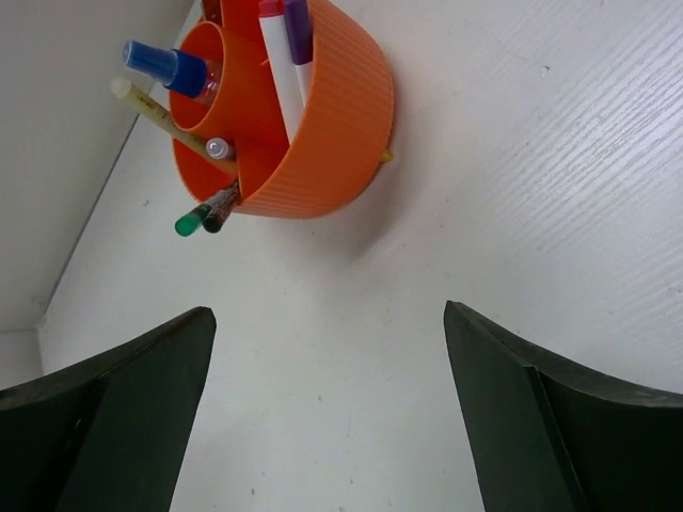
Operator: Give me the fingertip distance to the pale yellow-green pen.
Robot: 18.3 centimeters
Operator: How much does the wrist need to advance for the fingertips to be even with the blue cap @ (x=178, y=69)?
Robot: 14.3 centimeters
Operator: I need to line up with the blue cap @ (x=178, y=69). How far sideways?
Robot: 8.3 centimeters left
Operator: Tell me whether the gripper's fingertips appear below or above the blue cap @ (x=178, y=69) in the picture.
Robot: below
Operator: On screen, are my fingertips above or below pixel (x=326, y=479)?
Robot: above
